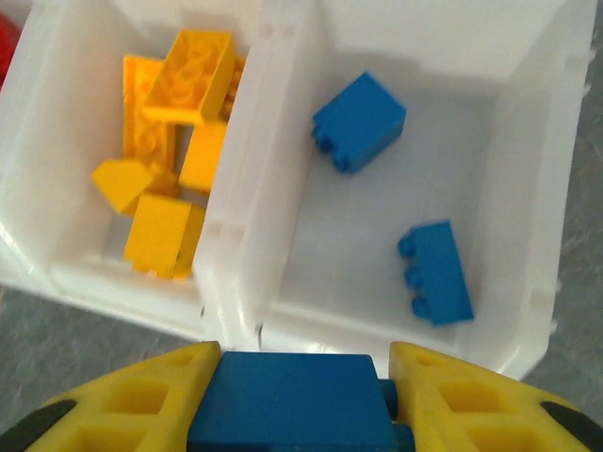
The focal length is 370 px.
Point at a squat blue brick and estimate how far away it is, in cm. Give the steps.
Location: (360, 121)
Edge pixels: (324, 153), (391, 95)
Span in the image = √((391 − 324)² + (153 − 95)²) = 89 px
Real span ≈ 5.0 cm
Depth = focal length × real span ÷ span in the image = 370 × 5.0 ÷ 89 = 20.8 cm
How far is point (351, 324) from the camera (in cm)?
20.4
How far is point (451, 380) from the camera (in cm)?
7.1
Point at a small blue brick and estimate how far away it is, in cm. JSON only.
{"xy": [292, 410], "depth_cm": 7.1}
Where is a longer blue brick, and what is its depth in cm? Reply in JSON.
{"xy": [436, 272], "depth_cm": 17.3}
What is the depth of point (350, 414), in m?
0.070
